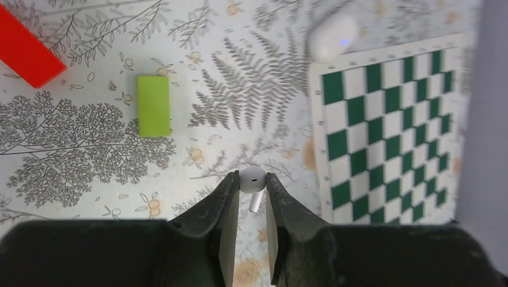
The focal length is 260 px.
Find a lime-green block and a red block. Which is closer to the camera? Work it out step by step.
Lime-green block: pixel (152, 84), depth ≈ 20.8 cm
Red block: pixel (25, 55), depth ≈ 16.9 cm
Depths: 16.9 < 20.8
Closer to the camera: red block
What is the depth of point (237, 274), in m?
0.302
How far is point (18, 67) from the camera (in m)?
0.169
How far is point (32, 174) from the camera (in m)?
0.192
